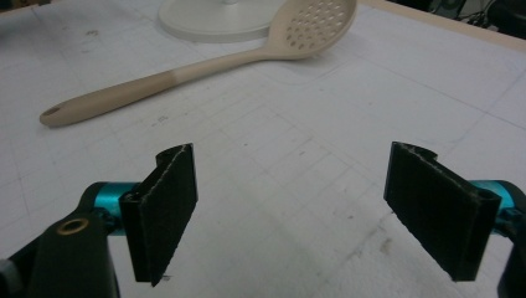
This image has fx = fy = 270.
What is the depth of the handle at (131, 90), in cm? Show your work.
True span: about 21.6 cm
Endpoints: (41, 121), (260, 48)
Span in pixels = sqrt((260 - 41)^2 + (121 - 48)^2) = 231 px
Distance = focal length * true span / span in pixels = 270 * 21.6 / 231 = 25.2 cm
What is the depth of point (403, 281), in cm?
13.8
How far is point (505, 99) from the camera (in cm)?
23.2
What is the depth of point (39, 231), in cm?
16.8
